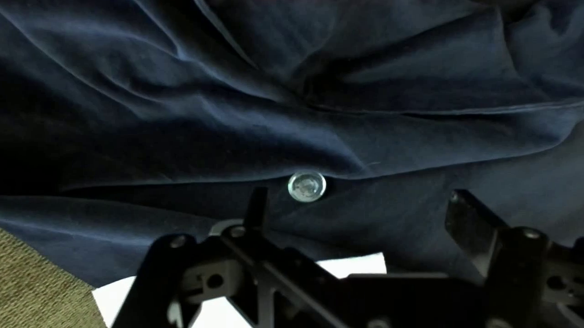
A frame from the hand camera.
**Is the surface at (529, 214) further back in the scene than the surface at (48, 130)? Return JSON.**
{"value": true}

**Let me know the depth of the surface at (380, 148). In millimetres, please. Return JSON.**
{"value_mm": 178}

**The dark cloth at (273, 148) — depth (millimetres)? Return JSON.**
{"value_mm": 189}

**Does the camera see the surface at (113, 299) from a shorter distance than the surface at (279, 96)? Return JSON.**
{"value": false}

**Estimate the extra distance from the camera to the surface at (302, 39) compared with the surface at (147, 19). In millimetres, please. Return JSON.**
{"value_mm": 22}

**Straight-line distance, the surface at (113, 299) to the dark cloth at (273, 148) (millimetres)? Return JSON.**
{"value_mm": 134}

